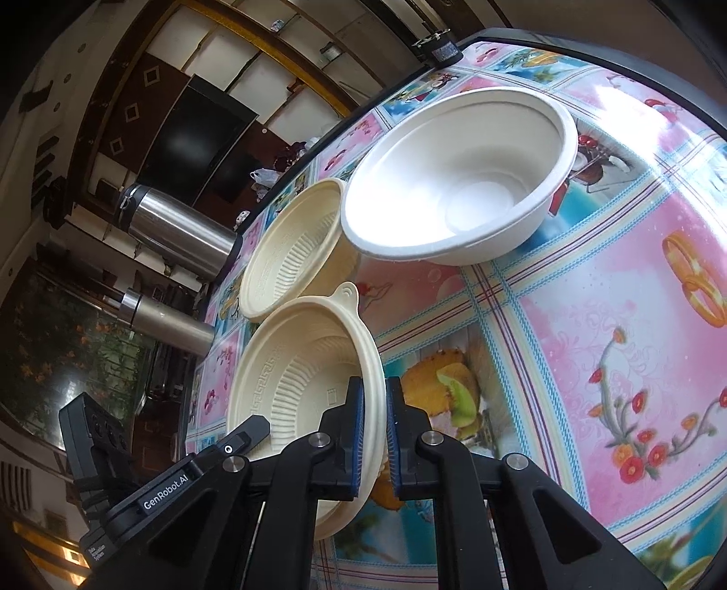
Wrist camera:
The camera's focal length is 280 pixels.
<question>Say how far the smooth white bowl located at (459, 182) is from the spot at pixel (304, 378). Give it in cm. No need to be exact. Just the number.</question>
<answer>18</answer>
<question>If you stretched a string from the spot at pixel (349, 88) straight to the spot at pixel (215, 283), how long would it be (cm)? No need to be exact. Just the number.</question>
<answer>194</answer>
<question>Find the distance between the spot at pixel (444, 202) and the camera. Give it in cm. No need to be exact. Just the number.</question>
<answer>19</answer>
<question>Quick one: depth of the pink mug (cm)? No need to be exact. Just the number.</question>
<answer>Not in frame</answer>
